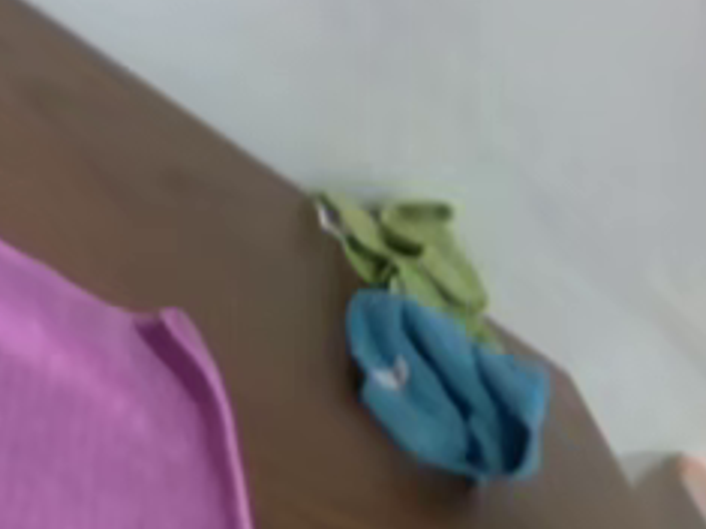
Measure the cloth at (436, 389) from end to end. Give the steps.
Physical span ≈ 15.7 cm
Edges: (349, 346), (537, 440)
Apparent span = √((537 − 349)² + (440 − 346)²) = 210 px
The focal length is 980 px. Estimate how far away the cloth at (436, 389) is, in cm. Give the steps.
Distance = focal length × physical span / apparent span = 980 × 15.7 / 210 = 73.3 cm
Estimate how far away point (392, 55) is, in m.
0.75
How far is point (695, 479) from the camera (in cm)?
131.3
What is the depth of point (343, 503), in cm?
54.3
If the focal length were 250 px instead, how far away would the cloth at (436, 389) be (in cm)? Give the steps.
Distance = focal length × physical span / apparent span = 250 × 15.7 / 210 = 18.7 cm
